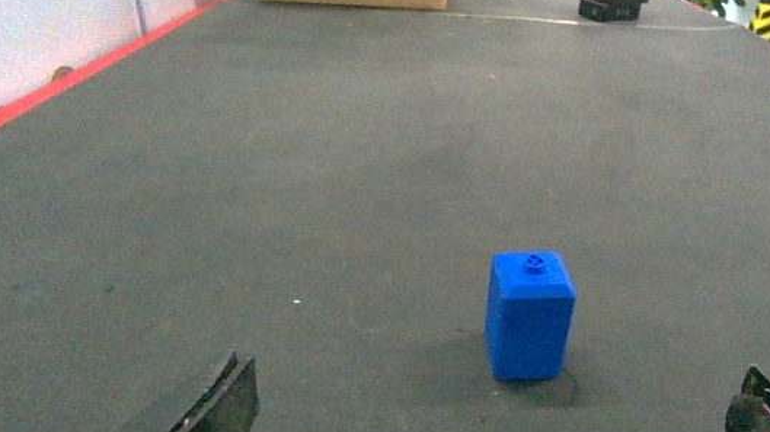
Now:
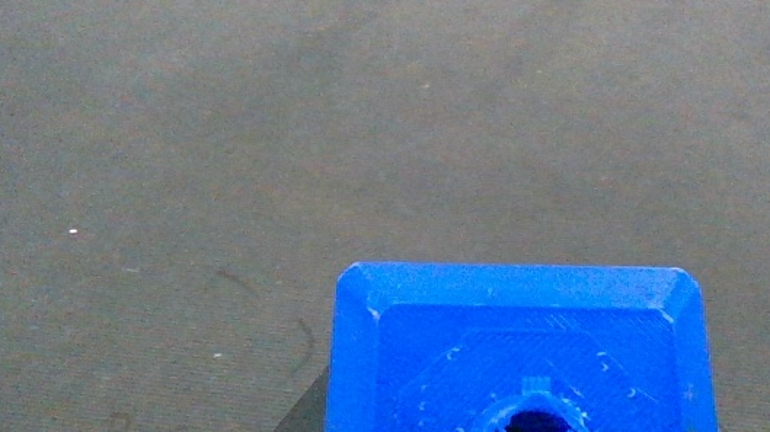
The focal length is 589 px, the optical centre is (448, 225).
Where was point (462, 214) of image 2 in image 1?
[639, 280]
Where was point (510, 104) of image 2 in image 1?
[624, 203]
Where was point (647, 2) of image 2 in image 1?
[682, 135]
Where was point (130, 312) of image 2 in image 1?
[395, 362]
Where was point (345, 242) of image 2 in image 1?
hidden
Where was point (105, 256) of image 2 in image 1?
[343, 320]
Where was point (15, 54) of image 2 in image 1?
[149, 162]
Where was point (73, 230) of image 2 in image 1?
[296, 301]
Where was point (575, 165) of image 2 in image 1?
[704, 244]
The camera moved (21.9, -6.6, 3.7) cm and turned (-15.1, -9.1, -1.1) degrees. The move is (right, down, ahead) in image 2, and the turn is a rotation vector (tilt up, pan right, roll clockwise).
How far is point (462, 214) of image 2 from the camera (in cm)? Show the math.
In image 1: (639, 280)
Lens distortion: small
Without the rotation = (639, 280) rotated by (15.1, 9.1, 1.1) degrees = (752, 127)
Disparity in x = 752 - 462 = 290 px
Pixels from centre = 752 - 448 = 304 px
Depth = (focal length * move right - pixels from centre * move ahead) / disparity = (589 * 21.9 - 304 * 3.7) / 290 = (12899.1 - 1124.8) / 290 = 11774.3 / 290 = 40.6 cm
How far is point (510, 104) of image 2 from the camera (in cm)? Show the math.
In image 1: (624, 203)
Lens distortion: small
Without the rotation = (624, 203) rotated by (15.1, 9.1, 1.1) degrees = (746, 40)
Disparity in x = 746 - 510 = 236 px
Pixels from centre = 746 - 448 = 298 px
Depth = (focal length * move right - pixels from centre * move ahead) / disparity = (589 * 21.9 - 298 * 3.7) / 236 = (12899.1 - 1102.6) / 236 = 11796.5 / 236 = 50.0 cm
